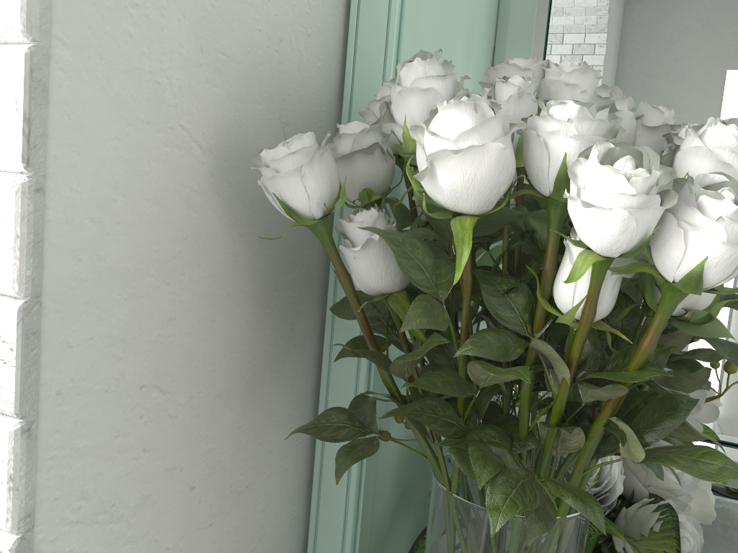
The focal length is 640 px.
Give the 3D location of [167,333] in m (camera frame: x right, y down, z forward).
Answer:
(-0.14, 0.06, 0.45)

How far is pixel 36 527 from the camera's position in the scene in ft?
1.20

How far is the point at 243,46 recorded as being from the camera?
0.49 metres

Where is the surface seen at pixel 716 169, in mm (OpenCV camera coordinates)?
(205, -47, 376)

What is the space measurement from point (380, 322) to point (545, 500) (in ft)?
0.63

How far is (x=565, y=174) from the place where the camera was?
1.22ft

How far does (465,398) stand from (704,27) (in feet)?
2.35

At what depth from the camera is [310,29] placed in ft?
1.93

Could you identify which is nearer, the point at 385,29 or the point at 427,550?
the point at 427,550

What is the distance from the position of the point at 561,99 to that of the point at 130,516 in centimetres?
42

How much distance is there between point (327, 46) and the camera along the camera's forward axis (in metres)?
0.62

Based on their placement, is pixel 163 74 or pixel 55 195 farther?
pixel 163 74

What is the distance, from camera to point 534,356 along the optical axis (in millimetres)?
429

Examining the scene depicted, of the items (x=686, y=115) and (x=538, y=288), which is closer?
(x=538, y=288)

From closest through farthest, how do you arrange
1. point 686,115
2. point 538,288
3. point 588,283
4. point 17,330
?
1. point 17,330
2. point 588,283
3. point 538,288
4. point 686,115

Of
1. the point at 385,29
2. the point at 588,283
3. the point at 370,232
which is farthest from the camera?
the point at 385,29

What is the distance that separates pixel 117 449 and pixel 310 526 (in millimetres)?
340

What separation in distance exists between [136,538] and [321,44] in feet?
1.46

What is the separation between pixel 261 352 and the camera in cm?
57

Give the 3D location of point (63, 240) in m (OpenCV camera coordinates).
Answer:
(-0.17, 0.00, 0.36)

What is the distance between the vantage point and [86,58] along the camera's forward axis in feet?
1.18

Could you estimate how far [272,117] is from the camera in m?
0.54

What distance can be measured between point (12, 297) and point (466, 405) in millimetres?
308
